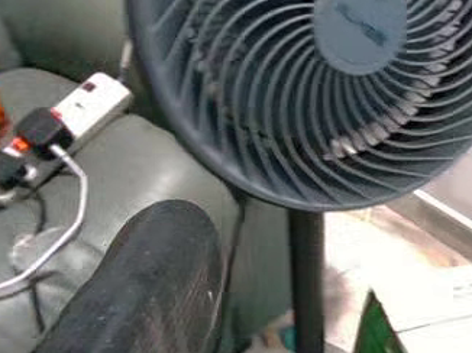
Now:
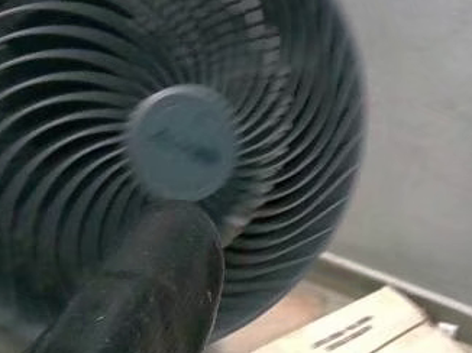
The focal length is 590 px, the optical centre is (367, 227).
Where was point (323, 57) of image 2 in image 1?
out of view
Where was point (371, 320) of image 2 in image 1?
out of view
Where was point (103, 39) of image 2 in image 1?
out of view
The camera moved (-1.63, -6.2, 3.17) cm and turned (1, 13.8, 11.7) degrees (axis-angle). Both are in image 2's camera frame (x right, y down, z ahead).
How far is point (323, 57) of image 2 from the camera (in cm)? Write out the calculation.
Same point in image 1: out of view, so can't triangulate
Estimated depth ≈ 36.1 cm
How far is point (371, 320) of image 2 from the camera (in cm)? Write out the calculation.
Same point in image 1: out of view, so can't triangulate
Estimated depth ≈ 93.2 cm
